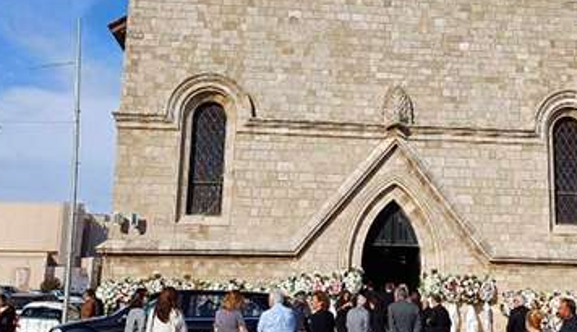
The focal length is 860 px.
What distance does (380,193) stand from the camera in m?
19.4

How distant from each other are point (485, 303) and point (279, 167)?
5602mm

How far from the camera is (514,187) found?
65.5 ft

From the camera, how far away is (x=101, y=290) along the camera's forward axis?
749 inches

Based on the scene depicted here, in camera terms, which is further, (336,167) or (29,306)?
(29,306)

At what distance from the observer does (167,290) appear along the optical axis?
10.5 metres

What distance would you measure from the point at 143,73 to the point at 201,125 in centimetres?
177

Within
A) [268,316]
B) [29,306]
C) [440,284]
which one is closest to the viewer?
[268,316]

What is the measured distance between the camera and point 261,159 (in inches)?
781

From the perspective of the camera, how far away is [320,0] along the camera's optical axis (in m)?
20.5

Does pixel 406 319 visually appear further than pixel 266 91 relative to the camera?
No

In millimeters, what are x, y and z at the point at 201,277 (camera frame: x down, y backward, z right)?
(2436, -19270, -1868)

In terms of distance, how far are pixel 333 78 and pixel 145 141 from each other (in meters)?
4.53

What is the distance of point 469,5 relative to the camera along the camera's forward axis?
20.8 meters

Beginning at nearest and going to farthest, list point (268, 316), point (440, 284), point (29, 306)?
point (268, 316) → point (440, 284) → point (29, 306)

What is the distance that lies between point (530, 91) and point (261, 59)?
21.5ft

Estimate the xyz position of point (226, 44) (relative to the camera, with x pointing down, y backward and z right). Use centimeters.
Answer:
(-285, -2026, -145)

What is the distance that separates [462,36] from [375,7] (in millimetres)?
2261

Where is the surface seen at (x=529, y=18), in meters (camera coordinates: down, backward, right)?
(-3.66, -20.70, 5.96)

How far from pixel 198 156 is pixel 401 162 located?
4708 mm

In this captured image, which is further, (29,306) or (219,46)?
(29,306)

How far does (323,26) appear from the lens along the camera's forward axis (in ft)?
67.1

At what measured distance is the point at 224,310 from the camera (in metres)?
10.7
